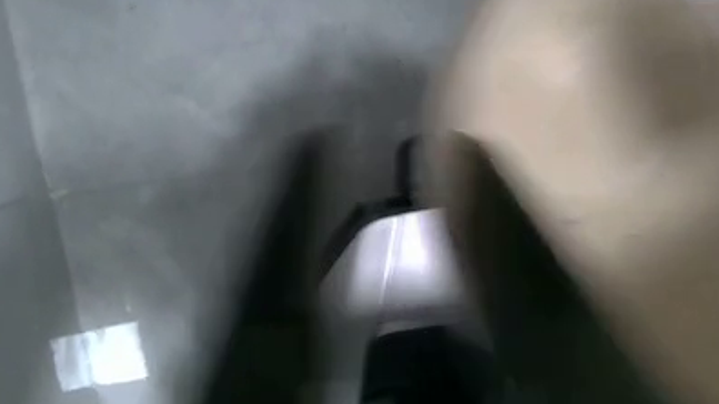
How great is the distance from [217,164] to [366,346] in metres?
0.309

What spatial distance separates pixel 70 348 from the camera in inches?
28.26

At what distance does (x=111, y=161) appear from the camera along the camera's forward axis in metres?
0.695

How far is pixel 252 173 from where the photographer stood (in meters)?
0.704

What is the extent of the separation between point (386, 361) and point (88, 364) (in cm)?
43.9

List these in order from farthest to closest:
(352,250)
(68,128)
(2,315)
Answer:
(68,128)
(2,315)
(352,250)

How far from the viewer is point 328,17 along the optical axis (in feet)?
2.200

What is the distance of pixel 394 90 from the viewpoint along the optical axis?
69.0 centimetres

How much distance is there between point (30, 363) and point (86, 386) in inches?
4.87

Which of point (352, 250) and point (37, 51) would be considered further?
point (37, 51)

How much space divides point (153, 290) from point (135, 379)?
0.123 m

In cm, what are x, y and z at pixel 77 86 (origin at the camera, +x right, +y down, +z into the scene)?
(-32.9, -13.4, 67.6)

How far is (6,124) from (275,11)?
1.054 ft

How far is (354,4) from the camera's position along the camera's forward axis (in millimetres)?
669

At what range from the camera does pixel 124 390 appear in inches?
29.84

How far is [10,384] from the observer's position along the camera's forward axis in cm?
59.7

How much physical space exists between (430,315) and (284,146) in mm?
293

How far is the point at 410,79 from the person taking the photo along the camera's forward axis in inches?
27.08

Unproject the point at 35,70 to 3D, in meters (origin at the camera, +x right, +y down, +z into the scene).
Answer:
(-0.376, -0.153, 0.670)

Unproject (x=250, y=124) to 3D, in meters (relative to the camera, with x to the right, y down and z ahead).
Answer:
(-0.129, -0.091, 0.692)

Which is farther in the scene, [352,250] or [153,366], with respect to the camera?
[153,366]

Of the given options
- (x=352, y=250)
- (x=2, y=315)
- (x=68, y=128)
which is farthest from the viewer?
(x=68, y=128)

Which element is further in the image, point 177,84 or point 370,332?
point 177,84
